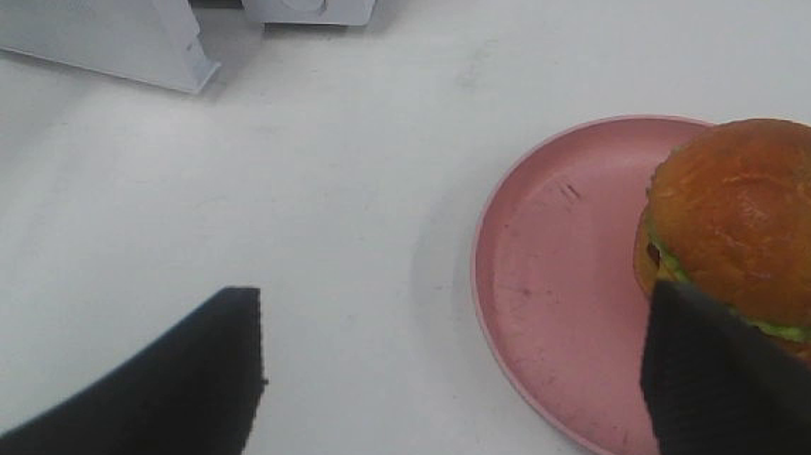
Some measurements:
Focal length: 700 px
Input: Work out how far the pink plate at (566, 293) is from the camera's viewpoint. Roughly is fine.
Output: 0.39 m.
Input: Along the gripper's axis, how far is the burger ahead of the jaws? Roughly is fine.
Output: 0.16 m.
